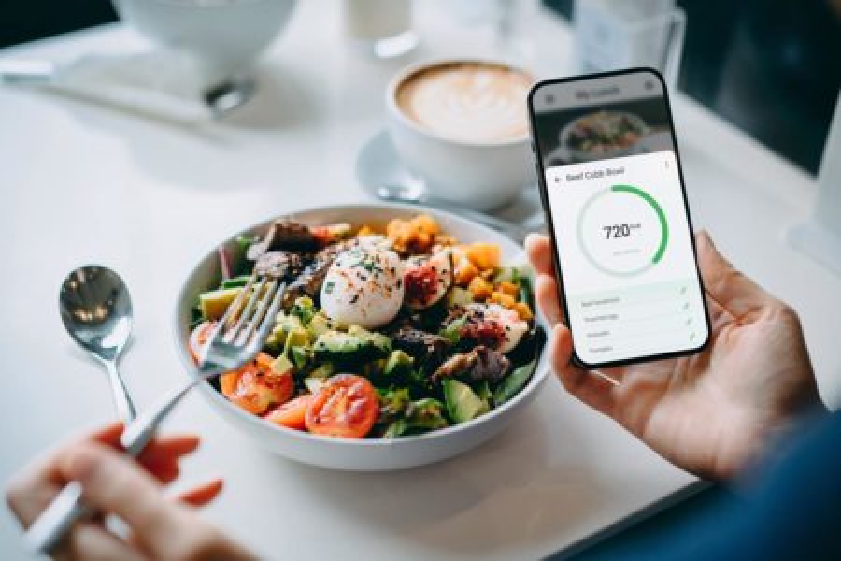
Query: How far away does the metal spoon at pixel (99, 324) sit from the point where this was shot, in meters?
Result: The metal spoon at pixel (99, 324) sits about 0.749 meters away.
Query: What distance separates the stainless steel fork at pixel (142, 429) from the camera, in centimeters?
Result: It's about 61.8 centimeters away.
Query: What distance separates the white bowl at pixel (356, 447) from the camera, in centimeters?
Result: 64.0 centimeters, roughly.
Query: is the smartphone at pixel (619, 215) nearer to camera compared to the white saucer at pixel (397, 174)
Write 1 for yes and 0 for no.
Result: 1
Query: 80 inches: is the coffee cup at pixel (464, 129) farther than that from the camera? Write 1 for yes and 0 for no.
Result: 0
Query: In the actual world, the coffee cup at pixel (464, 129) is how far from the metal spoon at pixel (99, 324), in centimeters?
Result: Straight line: 25.8 centimeters.
